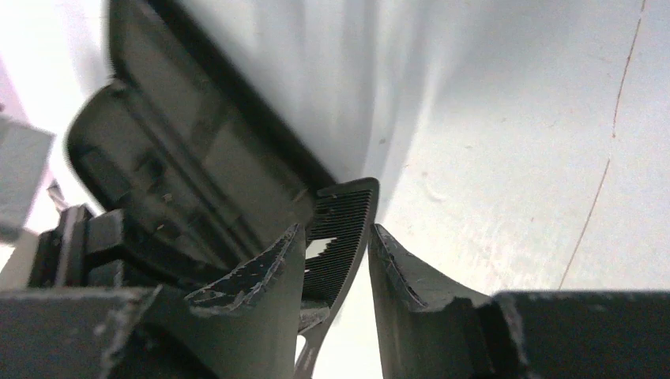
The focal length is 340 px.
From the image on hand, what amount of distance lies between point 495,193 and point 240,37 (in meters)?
0.165

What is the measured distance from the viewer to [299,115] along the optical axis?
19.9 cm

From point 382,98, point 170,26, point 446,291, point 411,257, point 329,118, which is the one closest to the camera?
point 446,291

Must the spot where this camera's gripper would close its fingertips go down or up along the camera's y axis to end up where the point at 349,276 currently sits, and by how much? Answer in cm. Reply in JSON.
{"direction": "down", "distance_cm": 3.1}

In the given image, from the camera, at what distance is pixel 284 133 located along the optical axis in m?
0.204

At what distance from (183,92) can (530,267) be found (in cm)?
24.0

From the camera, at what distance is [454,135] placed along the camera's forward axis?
0.153m

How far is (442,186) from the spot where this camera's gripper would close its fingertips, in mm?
58

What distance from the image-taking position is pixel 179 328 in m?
0.041

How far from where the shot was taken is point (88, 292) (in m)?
0.035

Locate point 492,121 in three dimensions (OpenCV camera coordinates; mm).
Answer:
(65, -29, 141)

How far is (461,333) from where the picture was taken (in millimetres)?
48

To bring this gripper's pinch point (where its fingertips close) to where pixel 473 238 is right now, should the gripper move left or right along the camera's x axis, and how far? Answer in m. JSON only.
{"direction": "right", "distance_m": 0.068}

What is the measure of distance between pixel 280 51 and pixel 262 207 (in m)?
0.109

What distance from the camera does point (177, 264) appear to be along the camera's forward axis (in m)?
0.142

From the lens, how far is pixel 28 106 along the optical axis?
46.9 cm

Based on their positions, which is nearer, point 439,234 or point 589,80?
point 589,80

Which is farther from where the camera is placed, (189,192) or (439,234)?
(189,192)

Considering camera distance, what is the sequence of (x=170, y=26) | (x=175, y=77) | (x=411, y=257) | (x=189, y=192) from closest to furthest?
1. (x=411, y=257)
2. (x=170, y=26)
3. (x=175, y=77)
4. (x=189, y=192)

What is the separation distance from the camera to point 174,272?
0.137m

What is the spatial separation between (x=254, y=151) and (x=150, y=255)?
10.8cm

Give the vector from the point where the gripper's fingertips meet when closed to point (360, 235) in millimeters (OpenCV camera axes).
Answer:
(13, 6, 30)

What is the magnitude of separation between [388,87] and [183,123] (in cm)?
17.1

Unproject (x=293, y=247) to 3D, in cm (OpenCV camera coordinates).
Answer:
(-1.5, 1.9, 11.4)

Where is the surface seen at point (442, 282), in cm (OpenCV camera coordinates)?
(2.6, 2.2, 8.3)

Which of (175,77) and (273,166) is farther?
(175,77)

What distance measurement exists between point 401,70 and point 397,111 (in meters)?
0.019
